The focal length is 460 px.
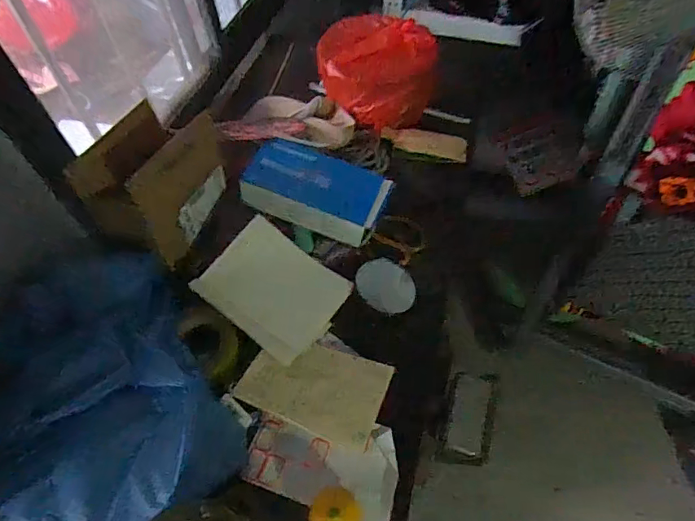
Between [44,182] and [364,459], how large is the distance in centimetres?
56.3

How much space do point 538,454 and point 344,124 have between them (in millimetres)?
1123

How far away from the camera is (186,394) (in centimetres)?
56.9

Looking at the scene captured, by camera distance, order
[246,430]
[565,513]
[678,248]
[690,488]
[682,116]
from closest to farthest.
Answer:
[246,430] < [682,116] < [678,248] < [690,488] < [565,513]

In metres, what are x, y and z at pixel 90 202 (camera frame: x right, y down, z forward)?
(-0.385, -0.087, 0.696)

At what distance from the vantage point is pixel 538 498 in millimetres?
1329

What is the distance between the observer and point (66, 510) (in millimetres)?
519

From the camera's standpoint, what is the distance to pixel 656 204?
3.143 ft

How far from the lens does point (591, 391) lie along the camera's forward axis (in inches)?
50.23

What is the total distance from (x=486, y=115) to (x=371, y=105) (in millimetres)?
689

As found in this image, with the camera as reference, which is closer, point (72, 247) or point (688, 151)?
point (72, 247)

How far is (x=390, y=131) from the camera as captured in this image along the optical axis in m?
0.90

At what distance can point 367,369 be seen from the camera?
2.046 ft

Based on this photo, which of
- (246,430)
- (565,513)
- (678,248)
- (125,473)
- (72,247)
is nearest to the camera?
(125,473)

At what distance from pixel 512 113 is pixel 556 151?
0.583ft

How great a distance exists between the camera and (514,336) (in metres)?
1.41

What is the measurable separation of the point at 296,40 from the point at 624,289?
1.02 m

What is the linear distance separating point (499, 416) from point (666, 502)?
45.6cm

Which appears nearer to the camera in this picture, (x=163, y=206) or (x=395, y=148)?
(x=163, y=206)

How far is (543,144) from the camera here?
1.36m

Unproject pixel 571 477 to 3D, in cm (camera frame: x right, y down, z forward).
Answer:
(64.8, 62.8, 130.2)

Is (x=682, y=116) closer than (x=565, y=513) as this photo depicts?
Yes

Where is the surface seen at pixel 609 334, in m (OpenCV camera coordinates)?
(0.712, 0.202, 1.225)
